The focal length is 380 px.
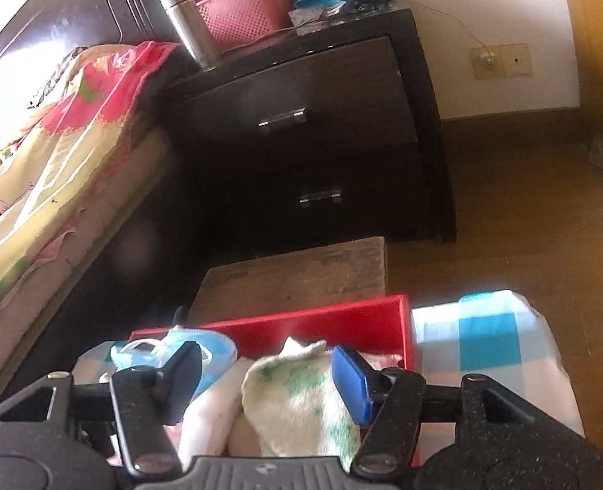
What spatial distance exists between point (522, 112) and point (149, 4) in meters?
1.035

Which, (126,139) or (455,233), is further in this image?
(455,233)

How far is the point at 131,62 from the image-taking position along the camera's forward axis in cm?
71.4

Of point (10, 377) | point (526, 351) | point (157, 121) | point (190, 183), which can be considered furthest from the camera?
point (190, 183)

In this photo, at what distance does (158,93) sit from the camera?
0.699 meters

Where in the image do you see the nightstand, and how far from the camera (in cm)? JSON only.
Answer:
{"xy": [314, 123], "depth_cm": 65.8}

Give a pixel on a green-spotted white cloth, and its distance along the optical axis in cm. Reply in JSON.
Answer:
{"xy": [293, 398], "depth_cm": 23.0}

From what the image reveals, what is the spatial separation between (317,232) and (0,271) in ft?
2.054

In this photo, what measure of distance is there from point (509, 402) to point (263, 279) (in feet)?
1.435

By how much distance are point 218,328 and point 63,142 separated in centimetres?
58.0

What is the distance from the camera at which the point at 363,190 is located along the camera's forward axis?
0.736 metres

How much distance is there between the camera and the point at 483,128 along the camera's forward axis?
3.074 ft

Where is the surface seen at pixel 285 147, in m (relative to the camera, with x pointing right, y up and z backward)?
(-0.028, 0.185, -0.707)

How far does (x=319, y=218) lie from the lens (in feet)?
2.654

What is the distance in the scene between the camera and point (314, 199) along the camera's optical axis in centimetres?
77.8

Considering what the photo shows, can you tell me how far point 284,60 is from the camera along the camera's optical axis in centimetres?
59.9

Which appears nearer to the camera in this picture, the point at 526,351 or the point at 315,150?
the point at 526,351

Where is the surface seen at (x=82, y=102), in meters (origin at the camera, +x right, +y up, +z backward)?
(-0.480, 0.329, -0.703)

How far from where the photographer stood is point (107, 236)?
604mm
